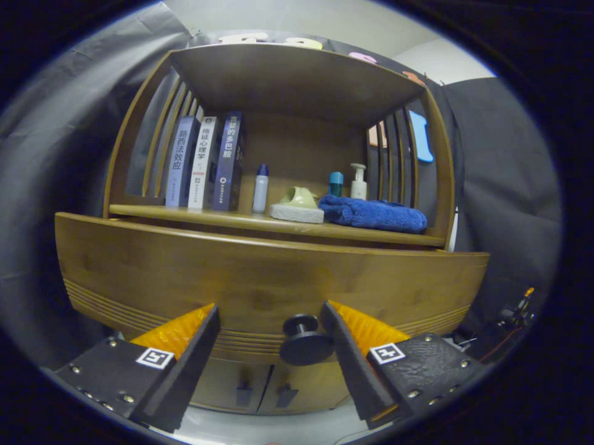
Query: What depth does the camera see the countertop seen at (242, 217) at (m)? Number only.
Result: 0.234
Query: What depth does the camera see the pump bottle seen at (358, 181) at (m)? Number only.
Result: 0.535
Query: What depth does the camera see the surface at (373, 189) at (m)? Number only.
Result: 0.567
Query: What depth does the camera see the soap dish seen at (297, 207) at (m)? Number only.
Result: 0.276
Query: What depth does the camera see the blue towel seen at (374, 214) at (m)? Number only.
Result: 0.309
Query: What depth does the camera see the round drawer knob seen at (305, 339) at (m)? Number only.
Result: 0.110
